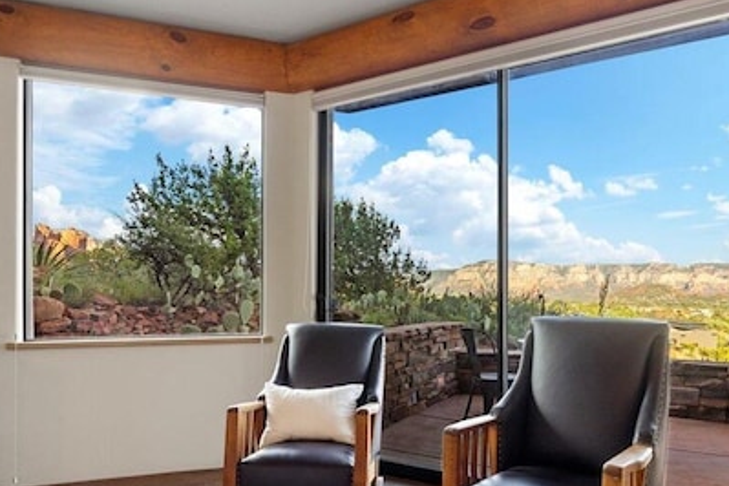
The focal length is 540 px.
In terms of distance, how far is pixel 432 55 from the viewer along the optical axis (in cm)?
311

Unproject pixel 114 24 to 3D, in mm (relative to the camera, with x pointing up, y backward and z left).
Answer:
(1238, -3418, 1424)

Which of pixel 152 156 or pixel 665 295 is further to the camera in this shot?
pixel 152 156

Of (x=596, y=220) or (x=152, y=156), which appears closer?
(x=596, y=220)

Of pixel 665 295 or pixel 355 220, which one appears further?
pixel 355 220

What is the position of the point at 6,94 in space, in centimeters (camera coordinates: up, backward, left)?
(81, -334, 199)

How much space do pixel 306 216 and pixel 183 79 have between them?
1.10 meters

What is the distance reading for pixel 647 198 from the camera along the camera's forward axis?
2744 mm

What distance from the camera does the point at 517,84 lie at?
9.87 ft

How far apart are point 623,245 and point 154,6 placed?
9.58 feet

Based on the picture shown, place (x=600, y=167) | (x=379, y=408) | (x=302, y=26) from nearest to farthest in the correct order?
(x=379, y=408)
(x=600, y=167)
(x=302, y=26)

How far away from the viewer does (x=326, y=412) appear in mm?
2453

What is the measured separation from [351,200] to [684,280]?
2.01 metres

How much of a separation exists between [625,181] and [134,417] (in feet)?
10.3

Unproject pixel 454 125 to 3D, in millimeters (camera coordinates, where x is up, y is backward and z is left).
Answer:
(681, -3247, -537)

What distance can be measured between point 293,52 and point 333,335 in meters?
1.91

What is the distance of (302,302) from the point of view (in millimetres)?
3607

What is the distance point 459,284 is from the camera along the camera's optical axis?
311 cm

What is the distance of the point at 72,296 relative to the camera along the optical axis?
3.46 m

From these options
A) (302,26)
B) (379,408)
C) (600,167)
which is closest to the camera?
(379,408)

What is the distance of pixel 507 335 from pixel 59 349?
2578 millimetres

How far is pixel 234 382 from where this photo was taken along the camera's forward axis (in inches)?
138

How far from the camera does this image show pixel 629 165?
2.84 metres
